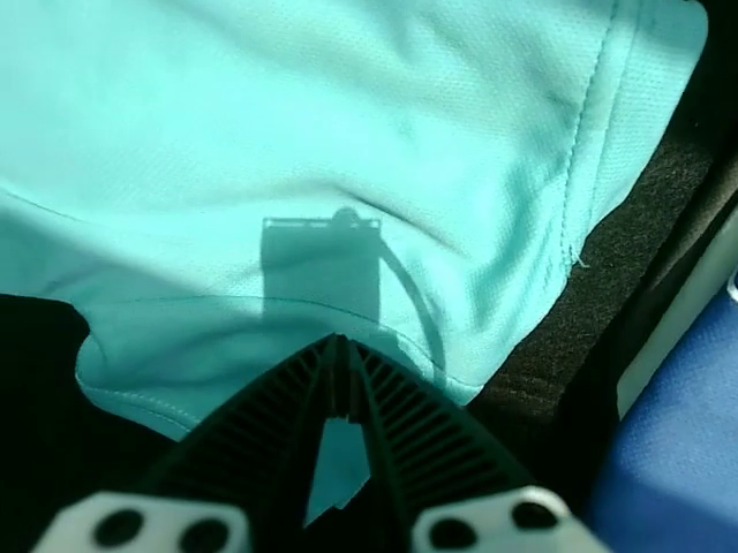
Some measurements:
I'm trying to tell which is farther from the camera, point (720,221) or point (181,522).
point (720,221)

I'm trying to tell which is farther from the camera, point (206,138) or point (125,392).
point (125,392)

what depth is point (708,131) at
Report lengths in centimeters. Digits only.
16.8

how far away is point (230,239) from the camera in this shot
Report lengths in centimeters. Digits only.
16.3

Camera distance of point (202,278)? Report lengths in centimeters. Digits only.
16.6

